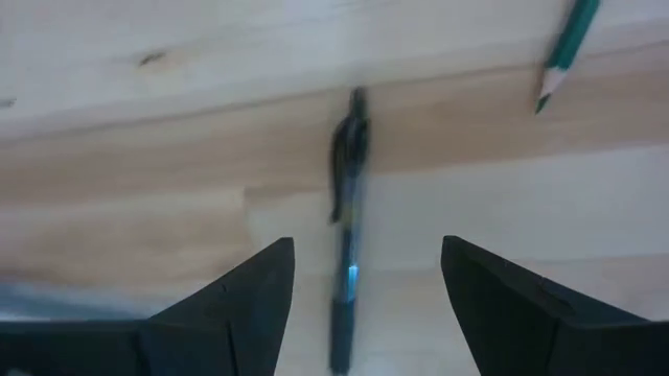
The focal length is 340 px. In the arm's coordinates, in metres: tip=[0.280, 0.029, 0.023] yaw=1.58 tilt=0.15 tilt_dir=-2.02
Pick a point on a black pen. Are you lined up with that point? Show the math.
Black pen: at (348, 226)
Where the gripper would land: (371, 208)
Gap right in the picture ≈ -0.010 m
Gap up in the picture ≈ -0.008 m
Picture right, in the arm's axes = (cos(yaw), sin(yaw)) = (cos(1.58), sin(1.58)) = (-0.009, 1.000)
Picture up, in the arm's axes = (-sin(yaw), cos(yaw)) = (-1.000, -0.009)
Move = gap right * picture right + gap up * picture up = -0.010 * (-0.009, 1.000) + (-0.008) * (-1.000, -0.009) = (0.008, -0.010) m
New position = tip + move = (0.280, 0.029) + (0.008, -0.010) = (0.288, 0.019) m
Distance to move = sqrt(0.008^2 + (-0.010)^2) = 0.013 m
Lined up (within 0.02 m)? 0.013 < 0.02, so yes
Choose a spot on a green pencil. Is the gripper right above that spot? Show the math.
Green pencil: at (566, 51)
Where the gripper would land: (371, 208)
Gap right in the picture ≈ 0.066 m
Gap up in the picture ≈ 0.061 m
Picture right, in the arm's axes = (cos(yaw), sin(yaw)) = (cos(1.58), sin(1.58)) = (-0.009, 1.000)
Picture up, in the arm's axes = (-sin(yaw), cos(yaw)) = (-1.000, -0.009)
Move = gap right * picture right + gap up * picture up = 0.066 * (-0.009, 1.000) + 0.061 * (-1.000, -0.009) = (-0.062, 0.065) m
New position = tip + move = (0.280, 0.029) + (-0.062, 0.065) = (0.218, 0.094) m
Distance to move = sqrt((-0.062)^2 + 0.065^2) = 0.090 m
Lined up (within 0.02 m)? 0.090 >= 0.02, so no
